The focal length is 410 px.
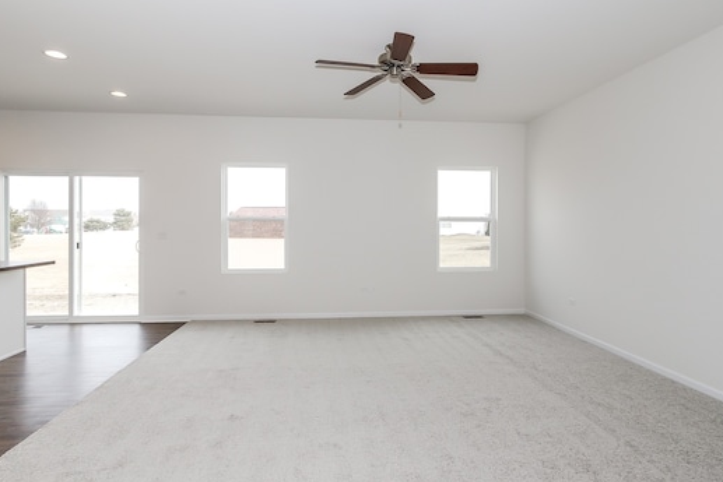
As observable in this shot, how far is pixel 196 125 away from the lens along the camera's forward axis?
17.8ft

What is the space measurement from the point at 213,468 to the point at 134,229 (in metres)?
4.18

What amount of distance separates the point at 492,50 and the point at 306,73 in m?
1.70

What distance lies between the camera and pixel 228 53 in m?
3.43

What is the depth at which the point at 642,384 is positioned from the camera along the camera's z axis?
332 cm

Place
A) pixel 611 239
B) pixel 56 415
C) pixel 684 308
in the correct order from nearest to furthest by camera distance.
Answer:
pixel 56 415 < pixel 684 308 < pixel 611 239

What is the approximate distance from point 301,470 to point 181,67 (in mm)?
3468

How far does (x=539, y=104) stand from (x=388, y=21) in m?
2.81

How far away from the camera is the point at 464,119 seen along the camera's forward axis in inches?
220

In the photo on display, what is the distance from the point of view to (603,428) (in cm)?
260

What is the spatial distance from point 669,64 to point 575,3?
1408mm

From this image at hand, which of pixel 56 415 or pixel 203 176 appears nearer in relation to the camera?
pixel 56 415

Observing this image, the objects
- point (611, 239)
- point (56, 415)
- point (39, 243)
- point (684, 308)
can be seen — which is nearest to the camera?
point (56, 415)

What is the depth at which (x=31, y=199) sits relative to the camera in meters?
5.37

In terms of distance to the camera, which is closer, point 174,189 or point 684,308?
point 684,308

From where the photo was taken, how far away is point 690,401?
9.84 ft

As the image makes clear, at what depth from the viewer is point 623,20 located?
2842mm

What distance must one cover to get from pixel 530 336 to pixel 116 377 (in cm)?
418

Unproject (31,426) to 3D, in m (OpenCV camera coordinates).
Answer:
(-2.11, 1.18, 2.67)

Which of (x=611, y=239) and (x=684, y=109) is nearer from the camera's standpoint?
(x=684, y=109)

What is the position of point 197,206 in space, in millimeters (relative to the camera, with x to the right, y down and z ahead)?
(-2177, -473, 5464)

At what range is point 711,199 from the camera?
3.06m

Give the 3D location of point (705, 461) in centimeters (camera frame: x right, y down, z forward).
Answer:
(185, 119, 224)
